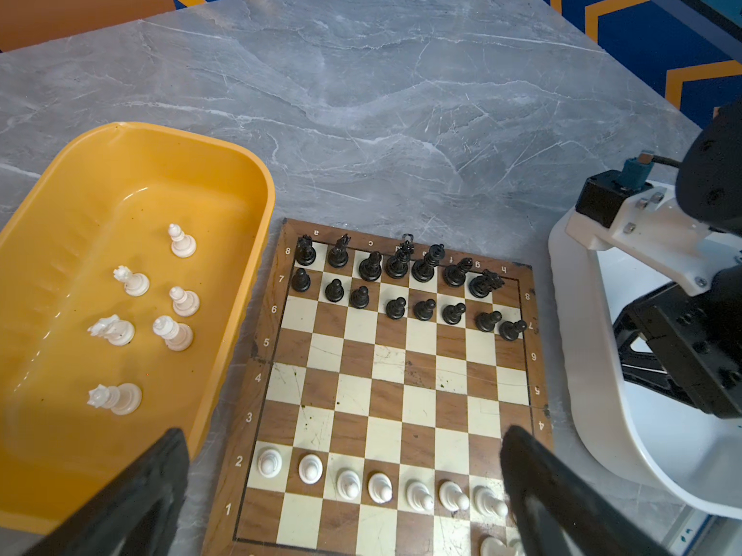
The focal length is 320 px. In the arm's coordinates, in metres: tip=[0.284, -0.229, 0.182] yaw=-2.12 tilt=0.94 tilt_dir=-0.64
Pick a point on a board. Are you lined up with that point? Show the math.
Board: pixel (401, 398)
Spot straight below the gripper: (317, 443)
Gap right in the image ≈ 0.064 m
Gap up in the image ≈ 0.028 m
Image right, in the arm's axes = (cos(yaw), sin(yaw)) = (cos(-2.12), sin(-2.12)) = (-0.522, -0.853)
Image up, in the arm's axes = (-sin(yaw), cos(yaw)) = (0.853, -0.522)
Move = gap right * image right + gap up * image up = 0.064 * (-0.522, -0.853) + 0.028 * (0.853, -0.522) = (-0.010, -0.069) m
Target = tip + move = (0.284, -0.229) + (-0.010, -0.069) = (0.274, -0.298) m
Distance to move = sqrt((-0.010)^2 + (-0.069)^2) = 0.070 m
Lined up (within 0.02 m)? 0.070 >= 0.02, so no
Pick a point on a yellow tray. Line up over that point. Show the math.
Yellow tray: pixel (6, 452)
Spot straight below the gripper: (317, 443)
Gap right in the image ≈ -0.203 m
Gap up in the image ≈ -0.003 m
Image right, in the arm's axes = (cos(yaw), sin(yaw)) = (cos(-2.12), sin(-2.12)) = (-0.522, -0.853)
Image up, in the arm's axes = (-sin(yaw), cos(yaw)) = (0.853, -0.522)
Move = gap right * image right + gap up * image up = -0.203 * (-0.522, -0.853) + (-0.003) * (0.853, -0.522) = (0.103, 0.175) m
Target = tip + move = (0.284, -0.229) + (0.103, 0.175) = (0.387, -0.054) m
Distance to move = sqrt(0.103^2 + 0.175^2) = 0.203 m
Lined up before the move (within 0.02 m)? 0.203 >= 0.02, so no
